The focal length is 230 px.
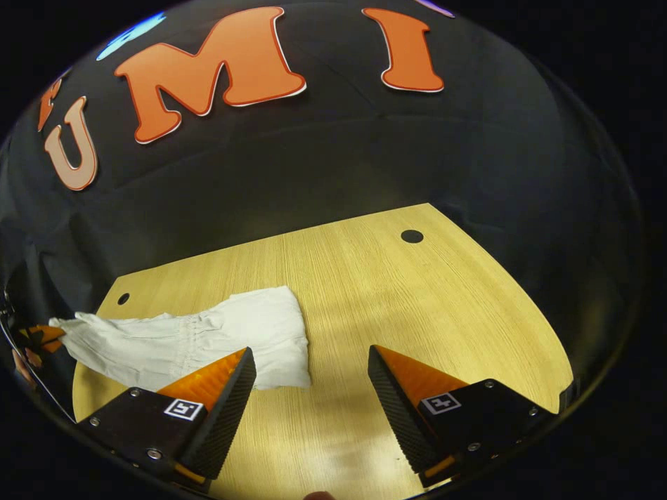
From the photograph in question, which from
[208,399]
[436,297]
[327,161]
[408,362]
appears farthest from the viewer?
[327,161]

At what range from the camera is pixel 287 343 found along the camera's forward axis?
0.974ft

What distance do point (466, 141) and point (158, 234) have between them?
87.4 centimetres

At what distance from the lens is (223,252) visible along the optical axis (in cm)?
58.6

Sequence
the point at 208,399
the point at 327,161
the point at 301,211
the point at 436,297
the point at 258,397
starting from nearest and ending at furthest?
the point at 208,399
the point at 258,397
the point at 436,297
the point at 327,161
the point at 301,211

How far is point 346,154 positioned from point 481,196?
0.41 metres

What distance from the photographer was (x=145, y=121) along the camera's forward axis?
0.25 metres

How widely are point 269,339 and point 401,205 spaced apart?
501 millimetres

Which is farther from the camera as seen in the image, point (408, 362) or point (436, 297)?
point (436, 297)

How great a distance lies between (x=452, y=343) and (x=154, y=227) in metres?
0.71

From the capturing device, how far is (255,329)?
328 millimetres

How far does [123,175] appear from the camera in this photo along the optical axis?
0.31 metres

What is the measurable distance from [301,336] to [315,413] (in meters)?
0.14

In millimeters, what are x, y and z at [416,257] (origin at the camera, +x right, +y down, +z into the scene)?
(178, 17, 457)

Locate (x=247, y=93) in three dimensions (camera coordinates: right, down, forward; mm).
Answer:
(-143, -327, 291)

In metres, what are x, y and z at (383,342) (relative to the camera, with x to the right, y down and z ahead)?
(0.081, 0.160, 0.316)

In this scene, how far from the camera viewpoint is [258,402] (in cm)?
25.4

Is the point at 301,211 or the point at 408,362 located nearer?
the point at 408,362

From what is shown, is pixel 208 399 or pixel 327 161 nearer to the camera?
pixel 208 399

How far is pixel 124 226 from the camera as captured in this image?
407mm

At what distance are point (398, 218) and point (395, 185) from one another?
10.3 cm

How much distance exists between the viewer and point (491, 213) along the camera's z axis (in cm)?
52.9

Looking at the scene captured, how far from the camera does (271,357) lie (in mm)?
276
